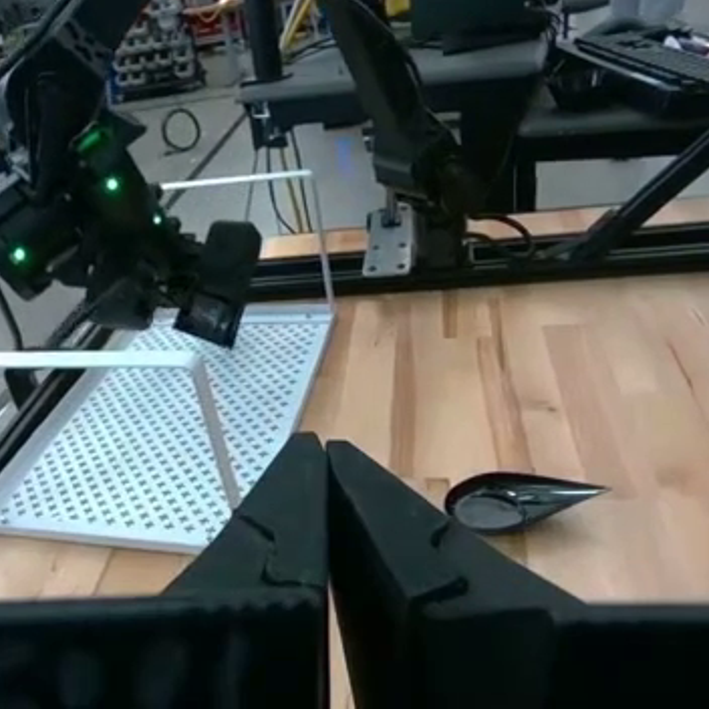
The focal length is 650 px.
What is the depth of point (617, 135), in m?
0.842
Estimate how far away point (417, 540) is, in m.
0.070
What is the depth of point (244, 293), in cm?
54.3
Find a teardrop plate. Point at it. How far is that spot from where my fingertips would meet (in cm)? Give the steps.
Where the fingertips would meet: at (331, 466), depth ~ 11.0 cm
Teardrop plate: at (522, 506), depth ~ 40.5 cm
Forward = object depth - fingertip depth = 40.5 - 11.0 = 29.5 cm
Right of the fingertips ~ 14.6 cm
Down from the fingertips ~ 7.7 cm
Distance = sqrt(forward**2 + right**2 + down**2) = sqrt(29.5**2 + 14.6**2 + 7.7**2) = 33.8 cm
